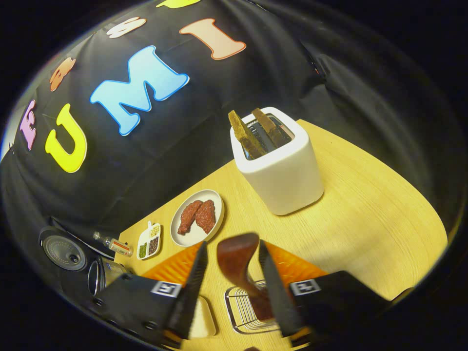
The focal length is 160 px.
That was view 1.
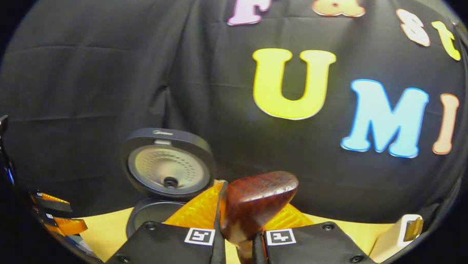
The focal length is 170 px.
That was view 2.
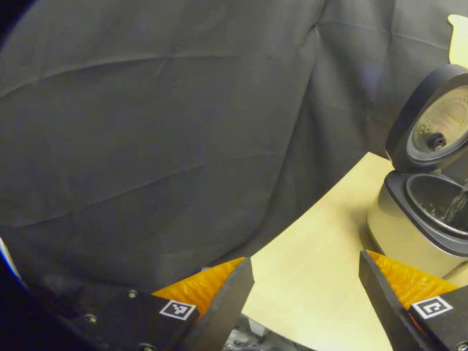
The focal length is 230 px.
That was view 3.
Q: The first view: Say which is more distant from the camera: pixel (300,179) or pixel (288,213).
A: pixel (288,213)
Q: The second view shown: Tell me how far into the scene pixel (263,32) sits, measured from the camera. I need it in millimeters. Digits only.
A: 609
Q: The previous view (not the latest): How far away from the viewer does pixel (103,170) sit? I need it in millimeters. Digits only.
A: 851
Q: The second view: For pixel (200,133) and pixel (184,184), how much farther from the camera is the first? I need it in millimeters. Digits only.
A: 531
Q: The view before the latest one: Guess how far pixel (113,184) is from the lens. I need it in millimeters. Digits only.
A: 919
